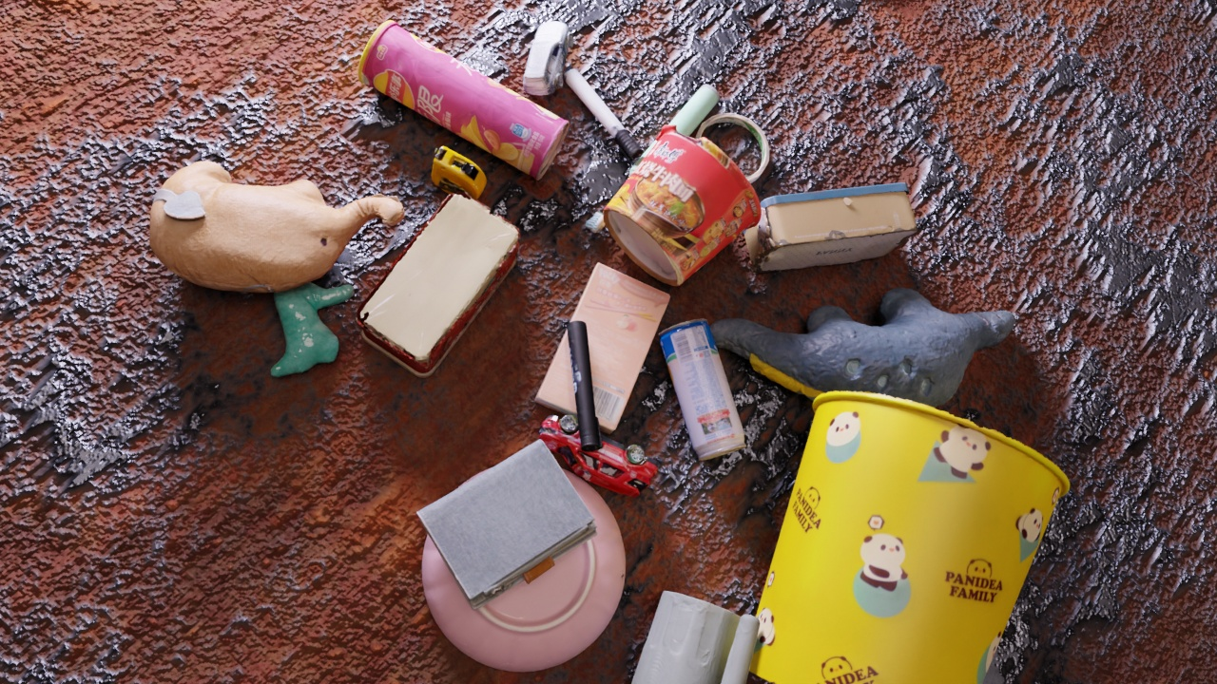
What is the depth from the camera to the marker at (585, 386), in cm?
82.8
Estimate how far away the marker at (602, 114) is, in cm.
94.8
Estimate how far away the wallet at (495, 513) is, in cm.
77.5
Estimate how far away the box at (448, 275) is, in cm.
84.3
